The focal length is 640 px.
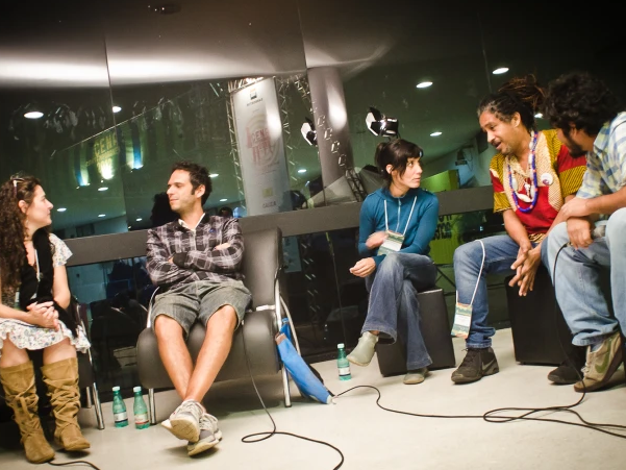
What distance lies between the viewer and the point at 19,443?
3090 millimetres

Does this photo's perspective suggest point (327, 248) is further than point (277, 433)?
Yes

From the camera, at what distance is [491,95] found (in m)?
3.15

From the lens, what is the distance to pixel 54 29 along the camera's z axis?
392 cm

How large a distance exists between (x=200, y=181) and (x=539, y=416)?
2159mm

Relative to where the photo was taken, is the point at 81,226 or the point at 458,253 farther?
the point at 81,226

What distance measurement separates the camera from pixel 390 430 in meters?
2.40

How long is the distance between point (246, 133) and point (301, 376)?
73.7 inches

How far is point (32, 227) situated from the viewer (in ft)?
10.0

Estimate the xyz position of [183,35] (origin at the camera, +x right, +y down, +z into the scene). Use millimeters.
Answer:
(-836, -1286, 4107)

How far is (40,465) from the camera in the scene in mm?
2618

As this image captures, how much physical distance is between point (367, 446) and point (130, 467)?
0.90m

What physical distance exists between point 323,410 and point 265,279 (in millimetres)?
857

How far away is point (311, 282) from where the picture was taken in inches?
169

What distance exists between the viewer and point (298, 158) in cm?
422

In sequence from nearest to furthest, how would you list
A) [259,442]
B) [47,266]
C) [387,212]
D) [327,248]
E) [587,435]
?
[587,435] < [259,442] < [47,266] < [387,212] < [327,248]

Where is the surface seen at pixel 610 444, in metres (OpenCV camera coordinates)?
(0.90, 0.63, 1.93)

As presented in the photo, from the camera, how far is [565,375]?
2.73 m

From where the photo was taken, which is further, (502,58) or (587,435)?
(502,58)

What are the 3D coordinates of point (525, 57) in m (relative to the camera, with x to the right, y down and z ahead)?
(1.50, -1.25, 4.54)

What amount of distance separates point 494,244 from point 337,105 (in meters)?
1.62

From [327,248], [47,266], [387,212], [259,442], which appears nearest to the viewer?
[259,442]

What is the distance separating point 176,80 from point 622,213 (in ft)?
9.30
